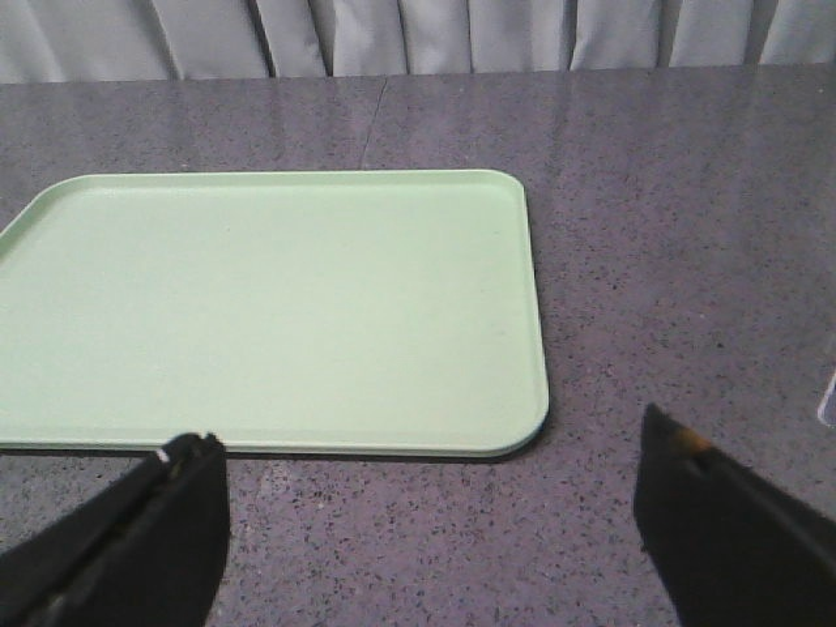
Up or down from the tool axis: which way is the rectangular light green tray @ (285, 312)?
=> down
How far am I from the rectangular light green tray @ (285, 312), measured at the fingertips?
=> approx. 285 mm
